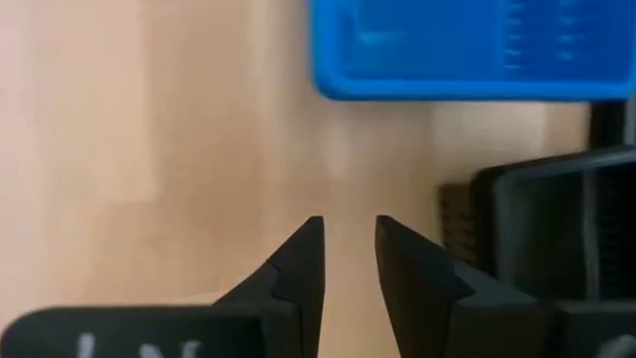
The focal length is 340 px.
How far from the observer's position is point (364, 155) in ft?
0.558

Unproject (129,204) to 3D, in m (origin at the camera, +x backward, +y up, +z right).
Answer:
(-0.154, -0.012, -0.086)

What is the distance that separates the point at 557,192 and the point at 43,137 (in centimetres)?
25.9

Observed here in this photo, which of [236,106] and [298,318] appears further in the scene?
[236,106]

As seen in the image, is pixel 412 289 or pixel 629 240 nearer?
pixel 412 289

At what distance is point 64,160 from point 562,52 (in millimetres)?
224

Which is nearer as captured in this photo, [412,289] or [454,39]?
[412,289]

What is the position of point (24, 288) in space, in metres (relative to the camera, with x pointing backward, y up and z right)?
(-0.150, -0.049, -0.130)

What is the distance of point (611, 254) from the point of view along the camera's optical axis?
7.49 inches

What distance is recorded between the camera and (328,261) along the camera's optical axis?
0.565ft

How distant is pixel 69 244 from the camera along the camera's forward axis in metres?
0.151

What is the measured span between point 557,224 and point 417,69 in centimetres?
12.2

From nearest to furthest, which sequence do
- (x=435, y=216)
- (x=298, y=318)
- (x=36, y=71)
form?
(x=298, y=318) → (x=36, y=71) → (x=435, y=216)

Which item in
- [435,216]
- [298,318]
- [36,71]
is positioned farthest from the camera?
[435,216]

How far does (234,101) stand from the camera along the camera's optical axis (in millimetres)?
157

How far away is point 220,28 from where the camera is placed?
0.503 feet

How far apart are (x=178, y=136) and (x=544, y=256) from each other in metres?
0.206

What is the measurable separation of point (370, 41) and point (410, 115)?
41 mm

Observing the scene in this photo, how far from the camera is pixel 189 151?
15.6 cm

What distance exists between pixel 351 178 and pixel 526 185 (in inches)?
3.92

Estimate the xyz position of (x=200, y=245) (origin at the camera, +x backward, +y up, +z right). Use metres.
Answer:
(-0.161, -0.031, -0.056)

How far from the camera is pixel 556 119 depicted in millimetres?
187

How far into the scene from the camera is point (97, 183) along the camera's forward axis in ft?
0.495
